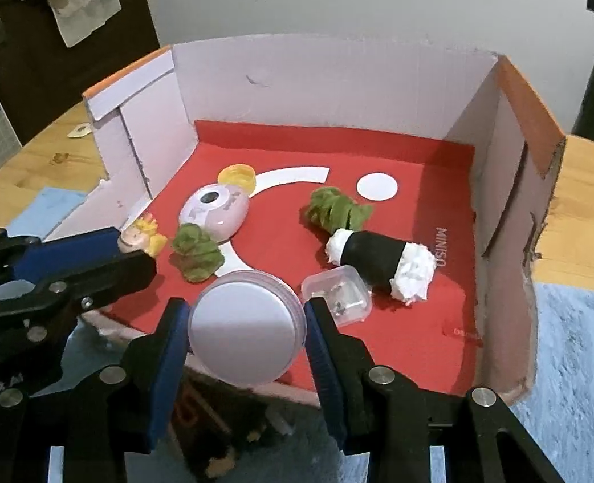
| measured depth of the round white-lidded jar | 108 millimetres |
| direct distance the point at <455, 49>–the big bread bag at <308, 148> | not visible |
